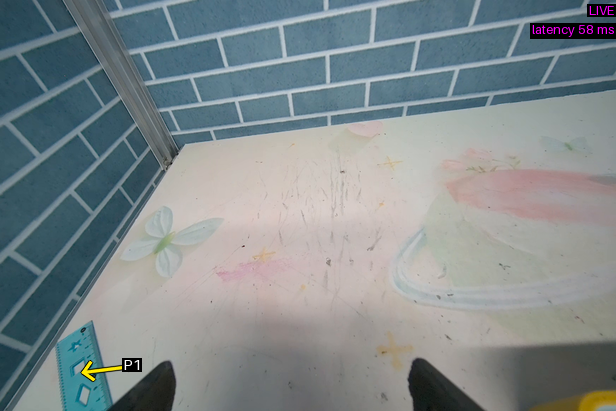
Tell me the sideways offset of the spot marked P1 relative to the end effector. left 16.9cm
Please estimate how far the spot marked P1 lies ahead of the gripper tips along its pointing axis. 5.9cm
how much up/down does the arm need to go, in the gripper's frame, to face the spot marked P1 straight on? down 9.7cm
